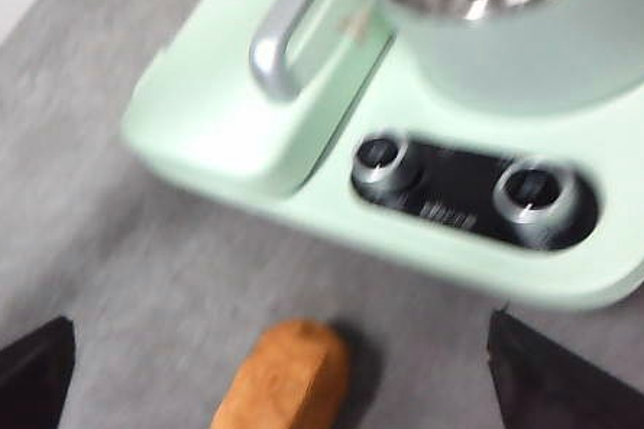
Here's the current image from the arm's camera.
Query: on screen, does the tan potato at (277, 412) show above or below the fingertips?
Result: below
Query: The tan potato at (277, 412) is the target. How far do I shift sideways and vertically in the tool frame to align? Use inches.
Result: 0.1 left / 6.3 down
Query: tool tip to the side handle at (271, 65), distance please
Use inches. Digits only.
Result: 10.7
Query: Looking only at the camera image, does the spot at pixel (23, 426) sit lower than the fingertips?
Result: yes
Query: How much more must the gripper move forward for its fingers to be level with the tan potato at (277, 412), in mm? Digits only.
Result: 165
